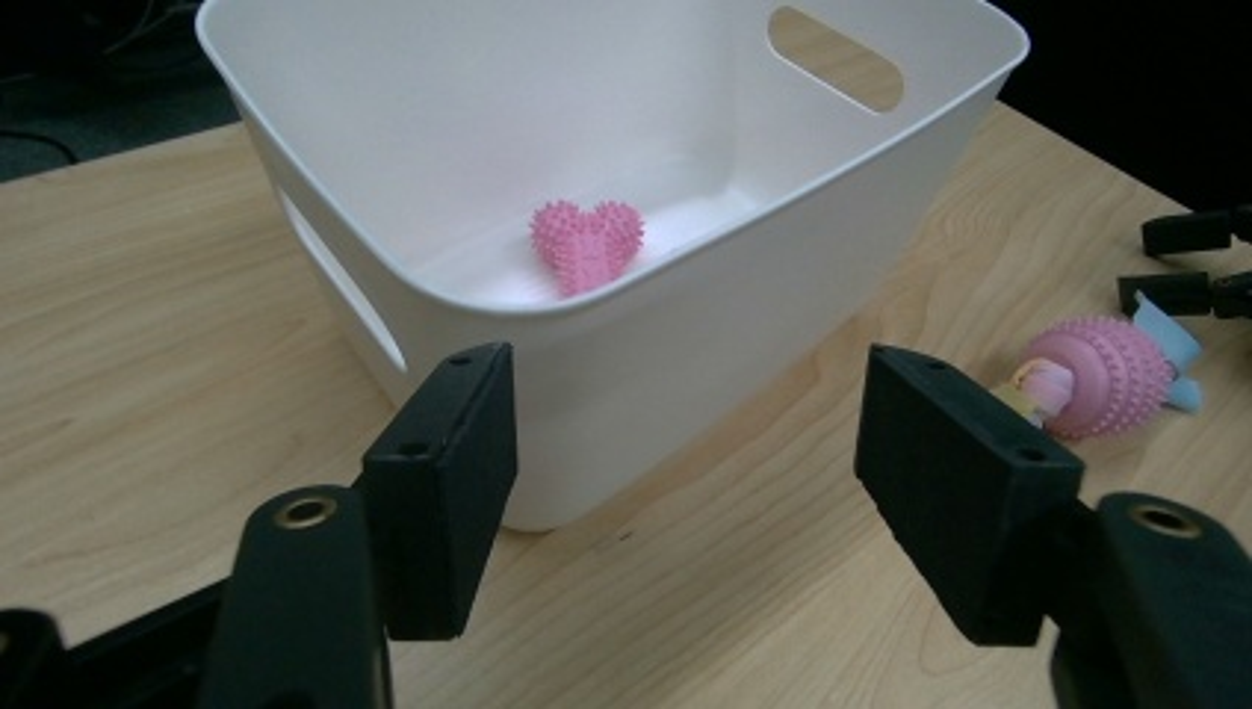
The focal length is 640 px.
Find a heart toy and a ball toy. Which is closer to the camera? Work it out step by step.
Heart toy: at (586, 243), depth ~ 31.4 cm
Ball toy: at (1102, 373), depth ~ 27.4 cm
Comparison: 27.4 < 31.4
Closer to the camera: ball toy
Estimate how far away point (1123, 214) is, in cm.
43.1
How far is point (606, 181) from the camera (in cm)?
37.6
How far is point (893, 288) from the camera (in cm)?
36.5
